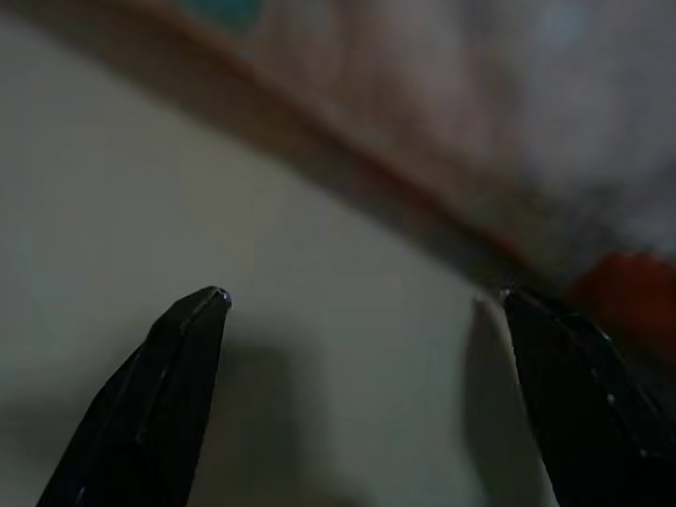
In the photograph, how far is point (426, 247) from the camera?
0.421ft

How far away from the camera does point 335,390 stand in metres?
0.11

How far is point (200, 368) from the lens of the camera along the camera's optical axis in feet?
0.30

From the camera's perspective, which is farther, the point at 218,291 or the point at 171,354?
the point at 218,291

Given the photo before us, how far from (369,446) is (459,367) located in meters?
0.03

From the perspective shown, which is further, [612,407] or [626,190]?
[626,190]

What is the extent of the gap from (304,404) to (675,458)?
0.07 m

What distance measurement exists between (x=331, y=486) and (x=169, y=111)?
11.0cm

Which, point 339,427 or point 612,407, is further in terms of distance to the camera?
point 339,427

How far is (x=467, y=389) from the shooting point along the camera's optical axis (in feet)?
0.37

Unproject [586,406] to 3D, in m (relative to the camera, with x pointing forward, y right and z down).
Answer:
(0.077, 0.040, 0.025)

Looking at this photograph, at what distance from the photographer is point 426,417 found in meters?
0.11

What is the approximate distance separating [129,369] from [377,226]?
2.92 inches

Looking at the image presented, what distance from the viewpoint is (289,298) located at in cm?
11.8

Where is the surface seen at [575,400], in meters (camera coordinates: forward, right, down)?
(0.080, 0.040, 0.025)

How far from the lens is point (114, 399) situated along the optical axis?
2.87 inches

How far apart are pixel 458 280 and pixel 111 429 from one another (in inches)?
3.47

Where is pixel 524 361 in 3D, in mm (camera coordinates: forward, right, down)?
(103, 41, 23)

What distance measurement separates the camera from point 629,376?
0.243 feet

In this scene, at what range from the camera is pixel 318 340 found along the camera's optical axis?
114 millimetres
